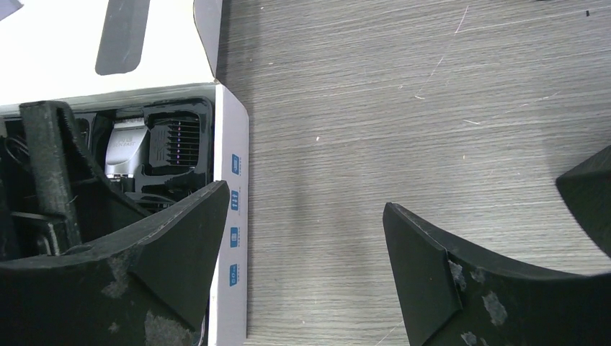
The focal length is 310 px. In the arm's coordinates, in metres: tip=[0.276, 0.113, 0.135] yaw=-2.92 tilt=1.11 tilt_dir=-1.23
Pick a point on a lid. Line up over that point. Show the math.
Lid: at (79, 50)
Spot straight below the gripper: (335, 223)
Gap right in the picture ~ -0.222 m
Gap up in the picture ~ 0.153 m
Picture right, in the arm's axes = (cos(yaw), sin(yaw)) = (cos(-2.92), sin(-2.92)) = (-0.976, -0.220)
Picture up, in the arm's axes = (-sin(yaw), cos(yaw)) = (0.220, -0.976)
Move = gap right * picture right + gap up * picture up = -0.222 * (-0.976, -0.220) + 0.153 * (0.220, -0.976) = (0.250, -0.100) m
Goal = tip + move = (0.276, 0.113) + (0.250, -0.100) = (0.526, 0.013) m
Distance to move = sqrt(0.250**2 + (-0.100)**2) = 0.269 m
Lined up before moving (within 0.02 m)? 0.269 >= 0.02, so no
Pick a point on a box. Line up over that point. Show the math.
Box: at (98, 54)
Spot straight below the gripper: (335, 223)
Gap right in the picture ~ -0.201 m
Gap up in the picture ~ 0.146 m
Picture right, in the arm's axes = (cos(yaw), sin(yaw)) = (cos(-2.92), sin(-2.92)) = (-0.976, -0.220)
Picture up, in the arm's axes = (-sin(yaw), cos(yaw)) = (0.220, -0.976)
Move = gap right * picture right + gap up * picture up = -0.201 * (-0.976, -0.220) + 0.146 * (0.220, -0.976) = (0.228, -0.098) m
Goal = tip + move = (0.276, 0.113) + (0.228, -0.098) = (0.504, 0.015) m
Distance to move = sqrt(0.228**2 + (-0.098)**2) = 0.248 m
Lined up before moving (within 0.02 m)? 0.248 >= 0.02, so no
